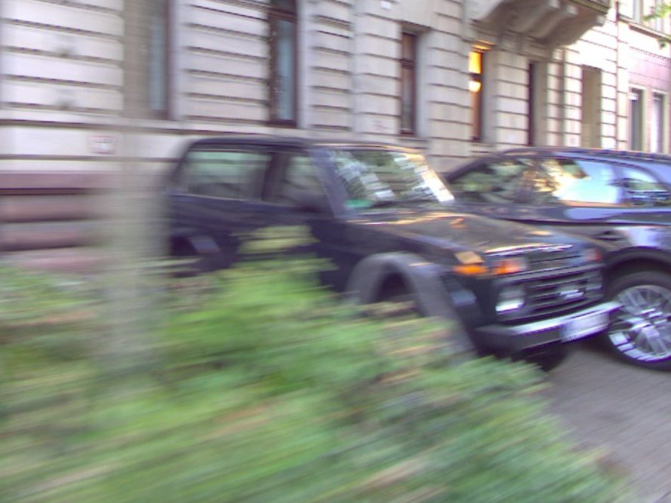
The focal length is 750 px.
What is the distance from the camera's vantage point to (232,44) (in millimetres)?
9912

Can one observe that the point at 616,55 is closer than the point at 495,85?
No

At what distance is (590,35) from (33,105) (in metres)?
14.5

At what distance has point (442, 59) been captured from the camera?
1364 centimetres

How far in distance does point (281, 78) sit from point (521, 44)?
676cm

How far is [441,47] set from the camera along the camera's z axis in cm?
1366

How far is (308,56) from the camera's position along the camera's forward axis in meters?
11.4

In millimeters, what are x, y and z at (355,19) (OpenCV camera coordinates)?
(318, -3588, 12024)

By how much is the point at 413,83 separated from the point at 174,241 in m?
8.33

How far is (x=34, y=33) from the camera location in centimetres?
765

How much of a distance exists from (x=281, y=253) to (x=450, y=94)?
927 cm

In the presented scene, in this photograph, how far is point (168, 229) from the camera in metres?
6.24

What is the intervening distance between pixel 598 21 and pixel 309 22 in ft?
27.2

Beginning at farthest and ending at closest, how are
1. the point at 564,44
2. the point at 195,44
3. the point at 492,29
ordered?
1. the point at 564,44
2. the point at 492,29
3. the point at 195,44

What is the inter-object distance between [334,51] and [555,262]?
7529 millimetres

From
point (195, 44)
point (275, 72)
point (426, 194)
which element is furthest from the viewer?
point (275, 72)

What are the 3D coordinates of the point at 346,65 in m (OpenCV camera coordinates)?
(0.17, -2.84, 11.87)

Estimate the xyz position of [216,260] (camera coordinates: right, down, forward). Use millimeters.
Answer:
(-927, 74, 5793)

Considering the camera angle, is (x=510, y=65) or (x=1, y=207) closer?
(x=1, y=207)

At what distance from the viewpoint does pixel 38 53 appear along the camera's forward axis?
7.73 meters

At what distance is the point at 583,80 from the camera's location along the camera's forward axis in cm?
1951

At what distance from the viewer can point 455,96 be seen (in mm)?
14079
